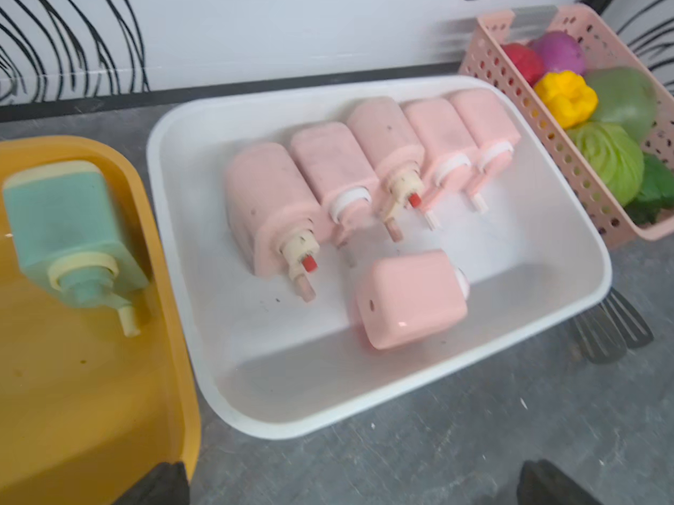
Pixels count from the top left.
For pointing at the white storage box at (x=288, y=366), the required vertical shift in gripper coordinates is down.
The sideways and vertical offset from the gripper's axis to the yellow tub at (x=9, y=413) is 0.222m left and 0.094m down.
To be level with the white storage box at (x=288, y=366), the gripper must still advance 0.162m.
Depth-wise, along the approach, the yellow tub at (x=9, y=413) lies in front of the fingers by 0.108m.
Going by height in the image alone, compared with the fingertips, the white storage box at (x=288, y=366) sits higher.
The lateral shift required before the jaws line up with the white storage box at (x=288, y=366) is 0.049m left.
